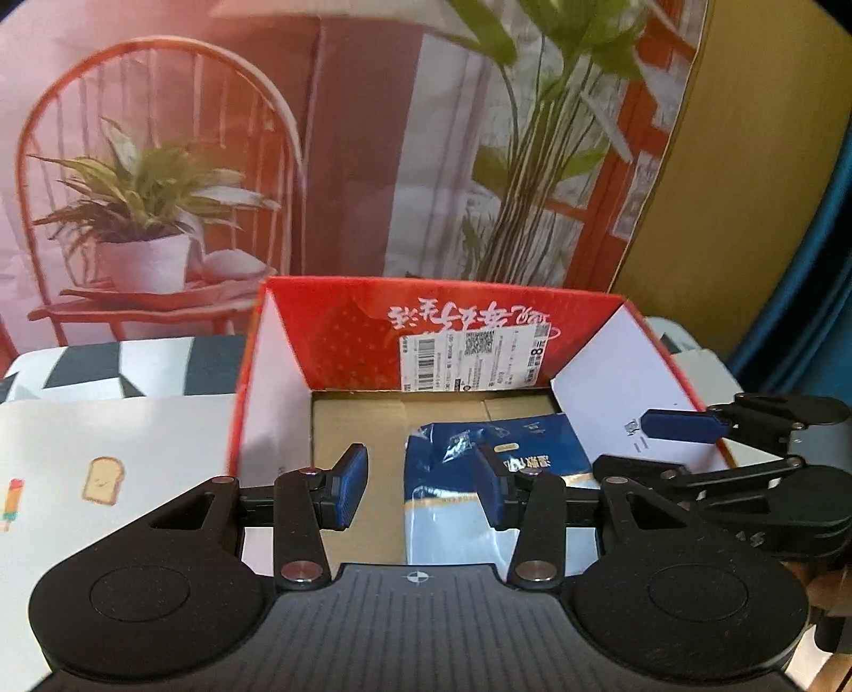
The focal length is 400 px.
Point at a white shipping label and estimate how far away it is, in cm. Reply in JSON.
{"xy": [474, 360], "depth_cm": 33.9}
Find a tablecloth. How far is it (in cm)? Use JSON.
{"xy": [107, 442], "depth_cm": 27.1}
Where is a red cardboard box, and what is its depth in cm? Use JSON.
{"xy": [341, 330], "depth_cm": 29.9}
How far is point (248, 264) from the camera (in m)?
0.476
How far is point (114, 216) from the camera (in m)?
0.361
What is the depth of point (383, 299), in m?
0.285
